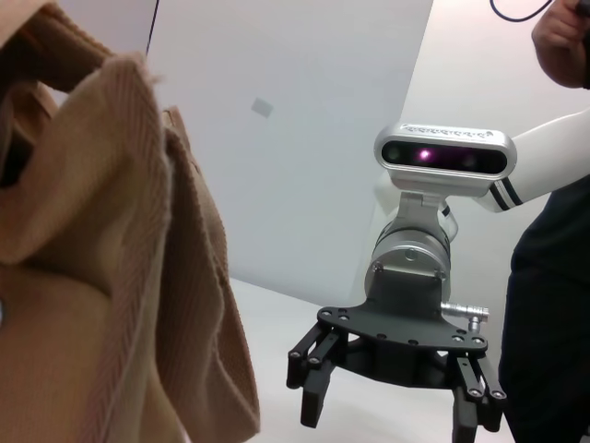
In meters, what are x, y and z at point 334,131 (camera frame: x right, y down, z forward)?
(0.077, -0.158, 0.958)

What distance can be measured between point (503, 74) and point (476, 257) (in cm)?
47.1

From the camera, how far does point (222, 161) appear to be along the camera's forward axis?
3.262 feet

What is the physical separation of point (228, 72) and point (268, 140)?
0.14 m

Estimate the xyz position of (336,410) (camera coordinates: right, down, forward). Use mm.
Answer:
(46, 181, 548)

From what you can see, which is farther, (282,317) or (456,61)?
(456,61)

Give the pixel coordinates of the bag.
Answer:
(101, 277)

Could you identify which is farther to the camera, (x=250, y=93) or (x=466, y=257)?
(x=466, y=257)

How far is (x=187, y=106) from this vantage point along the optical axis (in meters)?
0.99

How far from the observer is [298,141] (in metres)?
0.97

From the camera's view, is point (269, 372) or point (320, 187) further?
point (320, 187)

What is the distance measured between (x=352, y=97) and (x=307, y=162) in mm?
133

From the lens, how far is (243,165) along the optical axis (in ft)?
3.25

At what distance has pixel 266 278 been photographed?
1006 mm

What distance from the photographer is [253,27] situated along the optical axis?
95.6 cm

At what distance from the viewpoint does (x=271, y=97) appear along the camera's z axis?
96.8cm

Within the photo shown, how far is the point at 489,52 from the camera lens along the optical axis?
1.42 m

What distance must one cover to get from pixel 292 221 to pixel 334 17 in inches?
13.66
